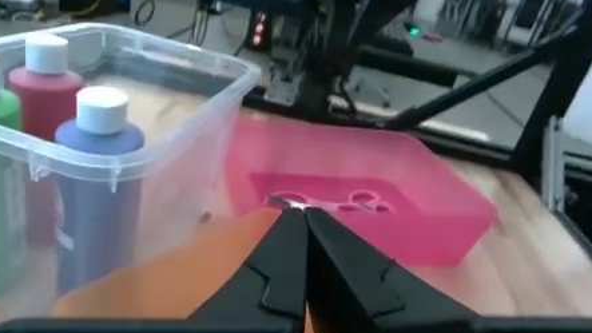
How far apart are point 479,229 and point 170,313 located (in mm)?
306

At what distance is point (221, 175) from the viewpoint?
0.486 m

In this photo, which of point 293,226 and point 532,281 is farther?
point 532,281

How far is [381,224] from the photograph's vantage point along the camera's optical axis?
0.393m

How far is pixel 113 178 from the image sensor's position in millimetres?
198

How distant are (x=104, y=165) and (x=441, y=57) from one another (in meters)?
1.188

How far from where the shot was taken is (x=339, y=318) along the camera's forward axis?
74 millimetres

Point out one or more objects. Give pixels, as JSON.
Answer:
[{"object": "clear bin", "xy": [167, 51]}]

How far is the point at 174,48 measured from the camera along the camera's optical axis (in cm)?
41.0

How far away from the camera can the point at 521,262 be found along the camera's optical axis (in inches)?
19.55

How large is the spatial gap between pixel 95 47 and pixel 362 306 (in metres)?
0.430

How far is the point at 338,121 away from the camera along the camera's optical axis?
0.727 m

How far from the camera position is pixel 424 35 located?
4.919 ft

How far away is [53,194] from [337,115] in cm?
55.9

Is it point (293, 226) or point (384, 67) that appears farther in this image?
point (384, 67)

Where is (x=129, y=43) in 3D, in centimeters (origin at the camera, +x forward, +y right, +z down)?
(41.8, -16.8, -12.4)

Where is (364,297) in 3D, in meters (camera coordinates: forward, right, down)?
(0.065, 0.010, 0.019)

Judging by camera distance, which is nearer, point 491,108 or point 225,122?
point 225,122
